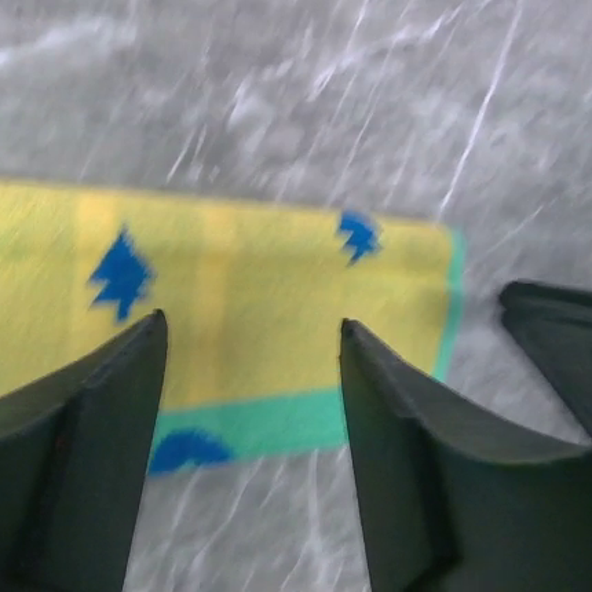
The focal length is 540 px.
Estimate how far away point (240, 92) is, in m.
0.26
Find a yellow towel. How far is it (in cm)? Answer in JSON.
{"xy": [255, 282], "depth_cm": 25.7}
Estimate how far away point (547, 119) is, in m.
0.37
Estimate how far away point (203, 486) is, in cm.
26.5
